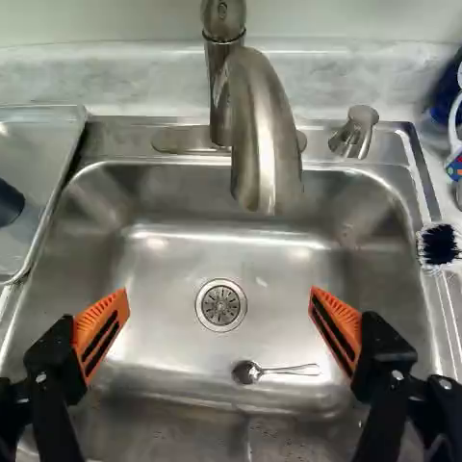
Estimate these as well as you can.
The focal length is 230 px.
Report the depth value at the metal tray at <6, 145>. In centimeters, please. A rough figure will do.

Around 43cm.

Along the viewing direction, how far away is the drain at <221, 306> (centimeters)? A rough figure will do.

About 51cm from the camera.

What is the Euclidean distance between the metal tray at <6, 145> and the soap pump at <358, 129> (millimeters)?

Straight line: 605mm.

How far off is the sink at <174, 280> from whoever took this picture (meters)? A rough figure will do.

Estimated at 0.53m.

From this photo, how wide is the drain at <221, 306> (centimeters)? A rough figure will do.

Maybe 11cm.

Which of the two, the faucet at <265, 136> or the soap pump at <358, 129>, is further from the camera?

The farther one is the soap pump.

